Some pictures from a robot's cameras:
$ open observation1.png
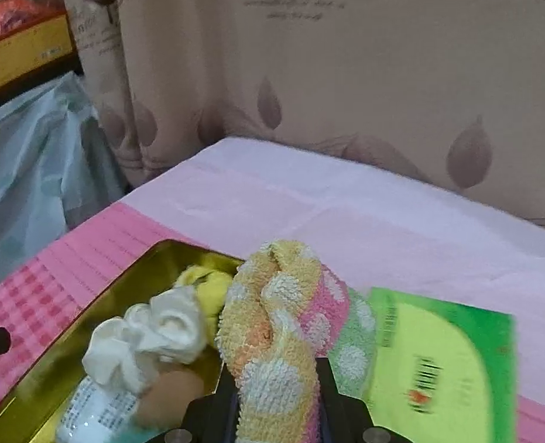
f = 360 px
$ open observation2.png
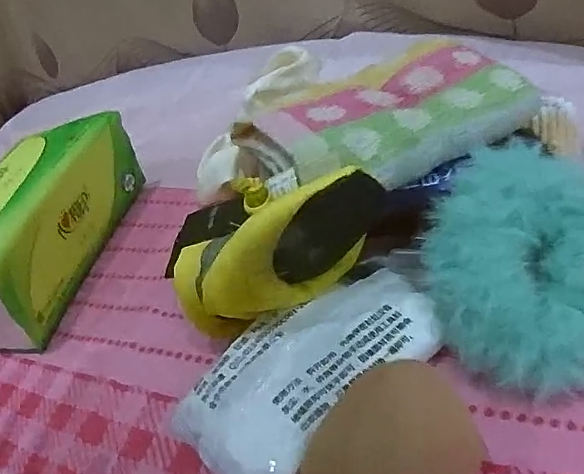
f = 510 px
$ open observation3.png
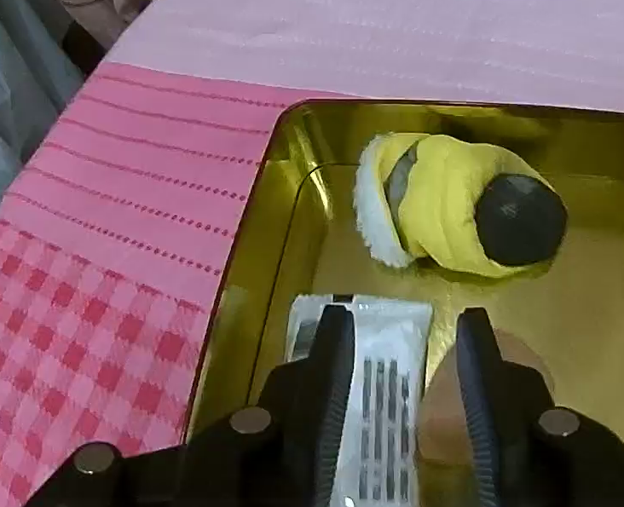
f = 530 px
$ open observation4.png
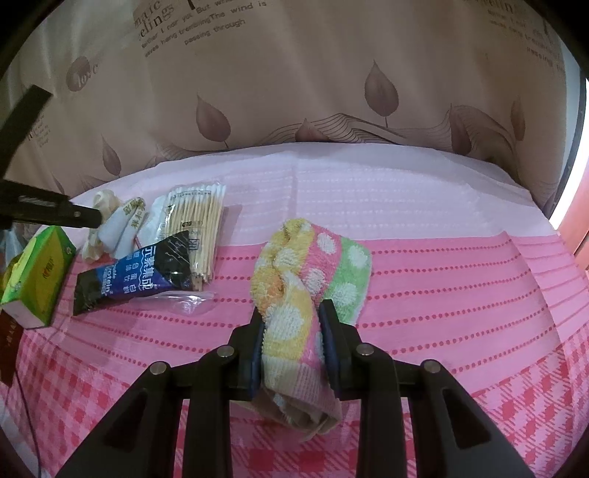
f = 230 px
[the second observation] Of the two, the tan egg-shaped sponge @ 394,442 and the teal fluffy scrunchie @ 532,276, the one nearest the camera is the tan egg-shaped sponge.
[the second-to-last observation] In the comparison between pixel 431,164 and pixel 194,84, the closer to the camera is pixel 431,164.
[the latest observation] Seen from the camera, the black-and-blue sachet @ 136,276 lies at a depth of 152 mm.
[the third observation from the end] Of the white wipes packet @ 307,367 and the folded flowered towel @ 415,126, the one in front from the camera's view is the white wipes packet.
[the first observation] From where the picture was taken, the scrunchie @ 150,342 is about 191 mm away.
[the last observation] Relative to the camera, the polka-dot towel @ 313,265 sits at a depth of 124 mm.
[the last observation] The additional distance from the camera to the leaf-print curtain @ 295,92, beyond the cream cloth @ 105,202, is 63 mm.
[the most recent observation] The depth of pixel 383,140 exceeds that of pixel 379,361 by 248 mm.
